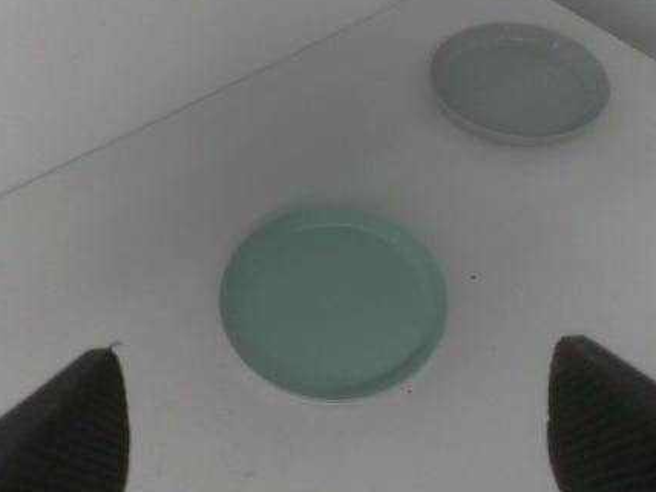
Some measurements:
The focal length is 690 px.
Relative to the camera, the grey bowl at (517, 78) sits at a depth of 74.9 cm.
For the green bowl at (333, 298), the width is 18.8 cm.
From the viewpoint of this photo, the green bowl at (333, 298) is 59.3 cm away.
